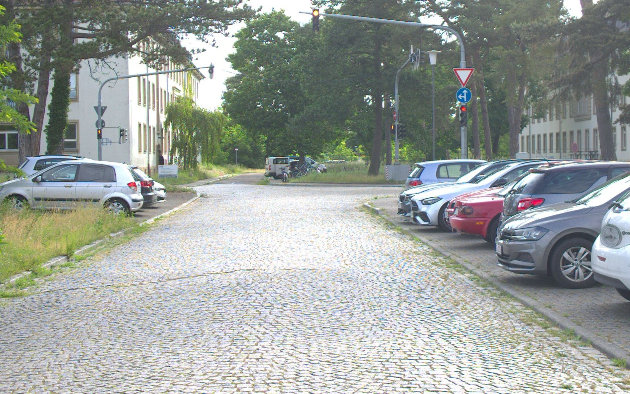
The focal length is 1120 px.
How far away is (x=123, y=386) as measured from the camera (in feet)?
24.7

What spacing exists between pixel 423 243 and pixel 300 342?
12202 mm

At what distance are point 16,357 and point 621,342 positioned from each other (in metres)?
5.02

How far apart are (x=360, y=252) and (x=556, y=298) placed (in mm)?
5896

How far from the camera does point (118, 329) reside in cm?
1022

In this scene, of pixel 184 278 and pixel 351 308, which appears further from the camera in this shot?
pixel 184 278

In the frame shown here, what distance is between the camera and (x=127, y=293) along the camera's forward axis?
12897 mm

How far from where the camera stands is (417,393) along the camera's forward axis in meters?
7.30

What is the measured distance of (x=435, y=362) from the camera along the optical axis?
833 cm

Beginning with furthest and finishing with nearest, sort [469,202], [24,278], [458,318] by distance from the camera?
[469,202], [24,278], [458,318]

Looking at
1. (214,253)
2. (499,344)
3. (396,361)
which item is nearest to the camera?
(396,361)

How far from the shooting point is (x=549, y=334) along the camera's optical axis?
10415mm

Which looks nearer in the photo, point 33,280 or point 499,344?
point 499,344

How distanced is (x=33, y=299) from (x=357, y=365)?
563 cm

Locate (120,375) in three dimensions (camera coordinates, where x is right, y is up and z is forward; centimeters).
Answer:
(-135, -127, 793)

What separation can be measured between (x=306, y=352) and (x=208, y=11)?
3891 cm

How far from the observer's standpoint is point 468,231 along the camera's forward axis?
19.2 metres

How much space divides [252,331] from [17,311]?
3170mm

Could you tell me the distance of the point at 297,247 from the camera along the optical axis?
18.9m

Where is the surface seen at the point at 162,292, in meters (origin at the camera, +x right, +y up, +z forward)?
(-1.72, -1.13, 12.87)

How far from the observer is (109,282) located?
561 inches

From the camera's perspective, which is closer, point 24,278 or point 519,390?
point 519,390

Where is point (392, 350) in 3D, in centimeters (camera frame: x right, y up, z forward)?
(63, -123, 886)
